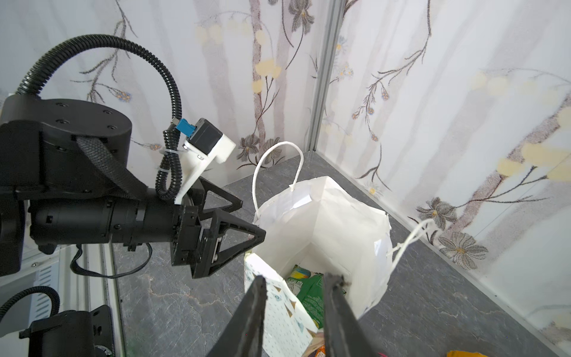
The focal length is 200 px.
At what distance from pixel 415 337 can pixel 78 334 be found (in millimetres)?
589

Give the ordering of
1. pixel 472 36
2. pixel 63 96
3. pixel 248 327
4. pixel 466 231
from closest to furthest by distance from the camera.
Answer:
pixel 248 327, pixel 63 96, pixel 472 36, pixel 466 231

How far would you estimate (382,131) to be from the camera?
0.64 m

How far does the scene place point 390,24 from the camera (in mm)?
526

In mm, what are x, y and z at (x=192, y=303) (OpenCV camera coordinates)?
(-215, 266, 432)

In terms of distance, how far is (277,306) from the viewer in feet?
0.87

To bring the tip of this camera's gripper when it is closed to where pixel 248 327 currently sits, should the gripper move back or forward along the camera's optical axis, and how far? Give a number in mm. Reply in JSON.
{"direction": "back", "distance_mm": 28}

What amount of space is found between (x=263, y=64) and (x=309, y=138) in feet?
1.20

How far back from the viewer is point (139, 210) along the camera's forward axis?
0.21 metres

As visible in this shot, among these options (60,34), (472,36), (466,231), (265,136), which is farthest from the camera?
(265,136)

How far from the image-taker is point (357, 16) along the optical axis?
0.58 meters

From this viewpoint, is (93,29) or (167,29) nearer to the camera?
(93,29)

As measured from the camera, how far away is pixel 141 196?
199 millimetres

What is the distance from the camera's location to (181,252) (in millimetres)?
215

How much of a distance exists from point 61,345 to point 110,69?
42.2 centimetres

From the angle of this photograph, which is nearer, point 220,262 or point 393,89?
point 220,262

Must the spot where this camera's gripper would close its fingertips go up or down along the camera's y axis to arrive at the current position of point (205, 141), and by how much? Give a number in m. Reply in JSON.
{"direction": "up", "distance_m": 0.083}

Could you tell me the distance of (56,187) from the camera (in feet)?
0.52

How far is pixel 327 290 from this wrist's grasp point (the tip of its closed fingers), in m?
0.02

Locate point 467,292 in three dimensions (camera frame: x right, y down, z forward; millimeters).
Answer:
(438, 286, 507)

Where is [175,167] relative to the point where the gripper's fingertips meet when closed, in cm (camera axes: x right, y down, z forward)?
(-12.3, -5.4, 11.9)

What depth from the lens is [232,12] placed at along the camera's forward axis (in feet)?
1.52

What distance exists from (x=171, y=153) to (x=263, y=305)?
18.9 centimetres

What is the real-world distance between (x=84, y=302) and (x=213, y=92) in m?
0.51

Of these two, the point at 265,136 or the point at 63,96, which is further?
the point at 265,136

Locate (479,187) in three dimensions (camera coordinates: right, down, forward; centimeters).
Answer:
(45.4, 3.8, 49.4)

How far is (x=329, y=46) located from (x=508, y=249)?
2.323 feet
